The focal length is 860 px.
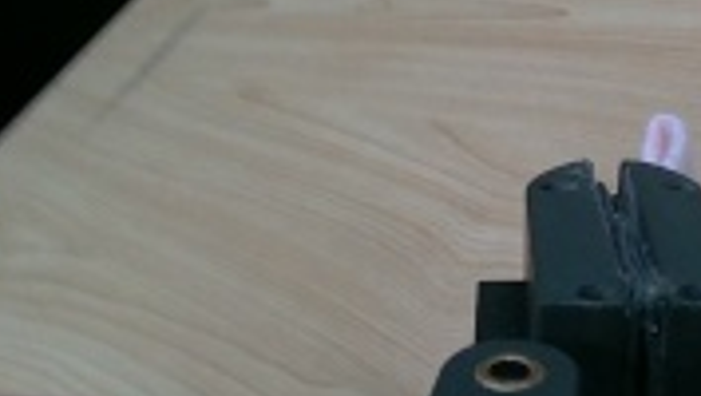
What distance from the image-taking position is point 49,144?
1.530 feet

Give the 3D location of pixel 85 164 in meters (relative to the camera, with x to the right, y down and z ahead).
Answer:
(-0.119, -0.016, 0.432)

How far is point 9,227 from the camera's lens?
43.3cm

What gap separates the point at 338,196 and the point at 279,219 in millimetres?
25

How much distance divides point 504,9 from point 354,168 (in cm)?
8.3

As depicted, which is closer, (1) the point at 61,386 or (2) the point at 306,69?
(1) the point at 61,386

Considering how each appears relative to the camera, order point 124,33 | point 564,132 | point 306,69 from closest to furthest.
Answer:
point 564,132 < point 306,69 < point 124,33

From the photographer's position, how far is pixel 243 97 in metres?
0.390

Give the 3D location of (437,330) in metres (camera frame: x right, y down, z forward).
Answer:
(0.025, 0.038, 0.245)

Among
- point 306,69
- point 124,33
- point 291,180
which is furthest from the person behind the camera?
point 124,33

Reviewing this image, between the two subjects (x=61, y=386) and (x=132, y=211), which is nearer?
(x=61, y=386)

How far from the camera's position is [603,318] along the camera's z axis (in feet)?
0.250

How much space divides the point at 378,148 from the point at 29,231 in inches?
7.33

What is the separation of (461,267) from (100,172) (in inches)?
8.61

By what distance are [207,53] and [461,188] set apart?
0.199 m

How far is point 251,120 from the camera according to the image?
14.69 inches

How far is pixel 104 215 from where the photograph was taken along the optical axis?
39.1cm

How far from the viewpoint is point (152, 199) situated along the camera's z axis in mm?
377

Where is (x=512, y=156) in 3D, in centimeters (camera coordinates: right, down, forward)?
(5.2, -1.3, 27.1)

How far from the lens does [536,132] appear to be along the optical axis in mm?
271

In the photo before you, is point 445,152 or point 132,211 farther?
point 132,211

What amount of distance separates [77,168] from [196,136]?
0.074 meters

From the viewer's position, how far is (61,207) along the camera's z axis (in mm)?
417
